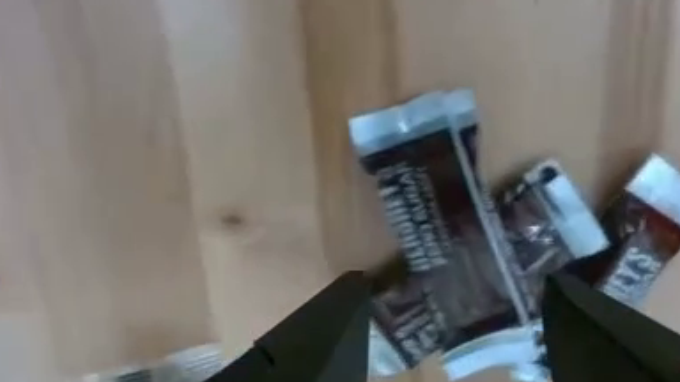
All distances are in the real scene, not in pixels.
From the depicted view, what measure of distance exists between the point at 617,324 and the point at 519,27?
91 millimetres

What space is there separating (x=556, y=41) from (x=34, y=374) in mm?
168

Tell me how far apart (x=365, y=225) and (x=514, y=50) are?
61 millimetres

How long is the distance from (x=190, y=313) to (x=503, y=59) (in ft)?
0.359

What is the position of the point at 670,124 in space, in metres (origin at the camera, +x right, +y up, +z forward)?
(0.094, 0.019, 0.154)

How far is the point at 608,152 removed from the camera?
156 mm

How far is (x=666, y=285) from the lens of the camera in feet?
0.555

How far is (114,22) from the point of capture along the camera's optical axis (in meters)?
0.142

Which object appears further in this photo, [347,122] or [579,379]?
[347,122]

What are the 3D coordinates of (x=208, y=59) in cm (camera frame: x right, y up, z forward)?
(-3.1, 3.2, 14.5)

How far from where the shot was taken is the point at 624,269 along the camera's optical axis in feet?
0.525

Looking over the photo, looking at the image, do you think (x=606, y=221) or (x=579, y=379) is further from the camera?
(x=606, y=221)

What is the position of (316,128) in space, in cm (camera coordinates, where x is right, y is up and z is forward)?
(-0.6, 1.6, 15.1)

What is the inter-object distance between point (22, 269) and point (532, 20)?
0.481 ft

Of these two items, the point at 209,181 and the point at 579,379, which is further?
the point at 209,181

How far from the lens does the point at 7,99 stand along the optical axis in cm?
14.7

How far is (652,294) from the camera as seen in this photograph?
0.169 m

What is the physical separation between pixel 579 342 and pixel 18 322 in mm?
146

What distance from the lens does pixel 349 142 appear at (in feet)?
0.501

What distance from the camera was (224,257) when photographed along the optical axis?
16.1 cm

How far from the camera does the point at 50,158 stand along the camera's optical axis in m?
0.151
